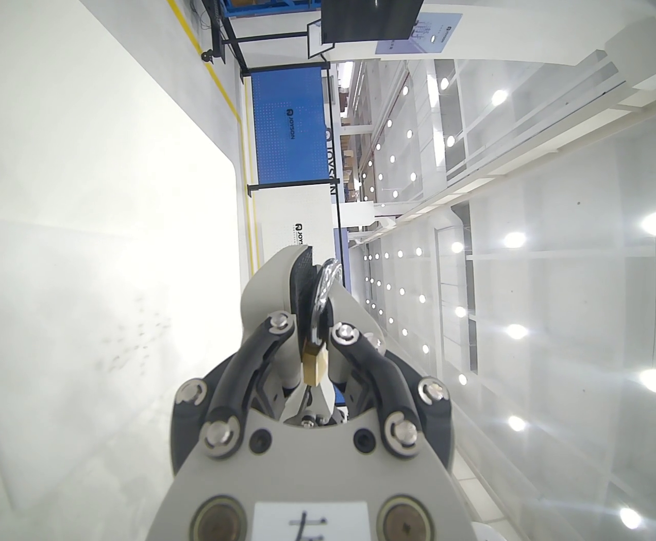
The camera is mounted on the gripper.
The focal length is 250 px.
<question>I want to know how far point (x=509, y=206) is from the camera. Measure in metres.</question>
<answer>5.85 meters</answer>
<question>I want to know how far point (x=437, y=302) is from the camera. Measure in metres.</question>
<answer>8.18 meters</answer>
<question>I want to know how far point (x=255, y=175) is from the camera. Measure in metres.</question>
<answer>3.22 meters</answer>
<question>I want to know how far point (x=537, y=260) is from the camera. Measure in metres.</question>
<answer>5.43 meters</answer>
